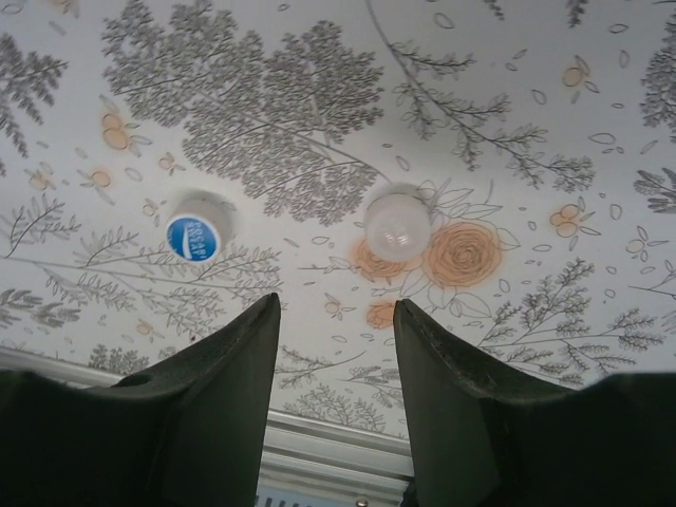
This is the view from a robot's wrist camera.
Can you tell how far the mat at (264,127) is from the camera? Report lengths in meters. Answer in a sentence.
The z-distance from the camera to the mat at (264,127) is 0.188 meters.
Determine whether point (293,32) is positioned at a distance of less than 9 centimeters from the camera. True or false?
false
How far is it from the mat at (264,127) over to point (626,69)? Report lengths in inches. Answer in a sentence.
A string stretched from the mat at (264,127) to point (626,69) would measure 6.0 inches.
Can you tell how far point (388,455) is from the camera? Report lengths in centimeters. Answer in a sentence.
The camera sees point (388,455) at a depth of 30.2 centimeters.
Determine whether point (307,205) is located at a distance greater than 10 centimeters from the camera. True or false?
true
